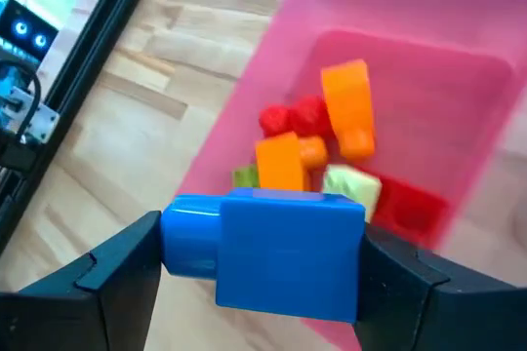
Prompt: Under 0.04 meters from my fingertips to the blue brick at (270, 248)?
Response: yes

